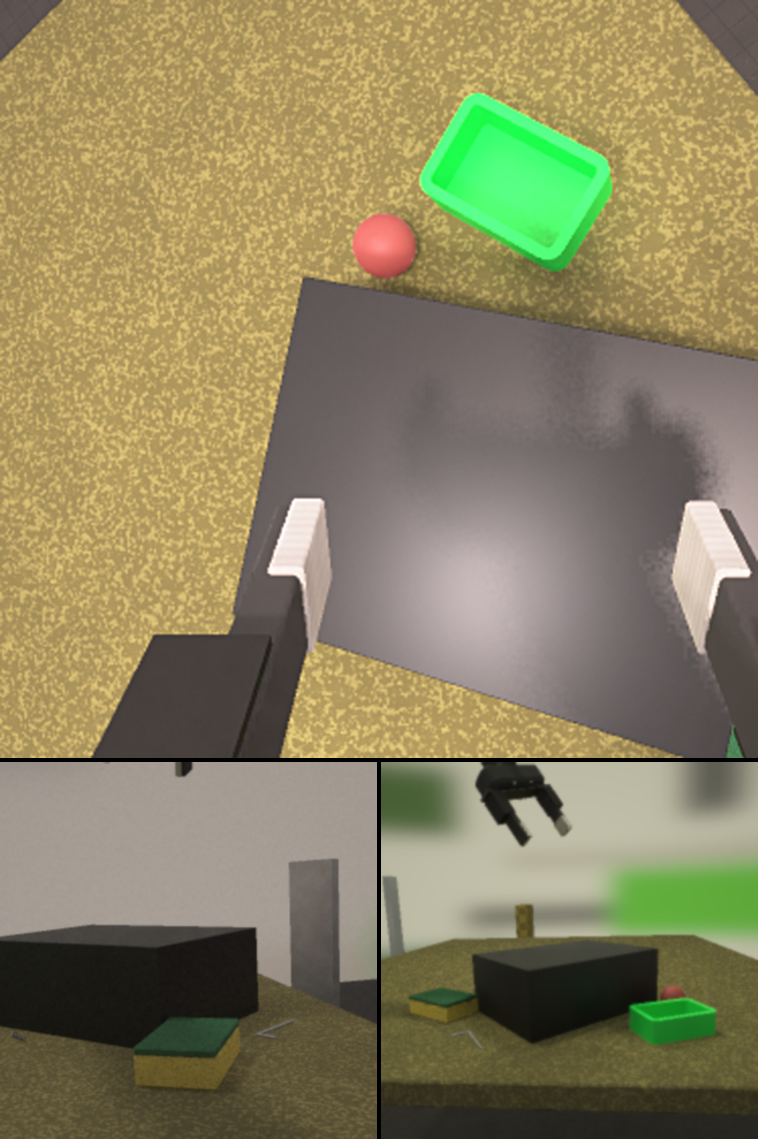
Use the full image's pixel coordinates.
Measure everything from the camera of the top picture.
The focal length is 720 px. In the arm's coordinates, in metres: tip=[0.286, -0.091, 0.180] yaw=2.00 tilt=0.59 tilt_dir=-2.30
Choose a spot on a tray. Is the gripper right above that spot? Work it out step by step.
Tray: at (517, 181)
Where the gripper would land: (581, 486)
Offset right in the image ≈ -0.049 m
Offset up in the image ≈ 0.183 m
Image right, in the arm's axes = (cos(yaw), sin(yaw)) = (cos(2.00), sin(2.00)) = (-0.416, 0.909)
Image up, in the arm's axes = (-sin(yaw), cos(yaw)) = (-0.909, -0.416)
Move = offset right × image right + offset up × image up = -0.049 × (-0.416, 0.909) + 0.183 × (-0.909, -0.416) = (-0.146, -0.121) m
Target = tip + move = (0.286, -0.091) + (-0.146, -0.121) = (0.140, -0.212) m
Length of the move = √((-0.146)² + (-0.121)²) = 0.190 m
Lined up (within 0.02 m)? 0.190 ≥ 0.02, so no
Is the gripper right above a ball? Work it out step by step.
Ball: at (383, 246)
Where the gripper would land: (581, 486)
Offset right in the image ≈ -0.124 m
Offset up in the image ≈ 0.137 m
Image right, in the arm's axes = (cos(yaw), sin(yaw)) = (cos(2.00), sin(2.00)) = (-0.416, 0.909)
Image up, in the arm's axes = (-sin(yaw), cos(yaw)) = (-0.909, -0.416)
Move = offset right × image right + offset up × image up = -0.124 × (-0.416, 0.909) + 0.137 × (-0.909, -0.416) = (-0.073, -0.170) m
Target = tip + move = (0.286, -0.091) + (-0.073, -0.170) = (0.213, -0.261) m
Length of the move = √((-0.073)² + (-0.170)²) = 0.185 m
Lined up (within 0.02 m)? 0.185 ≥ 0.02, so no
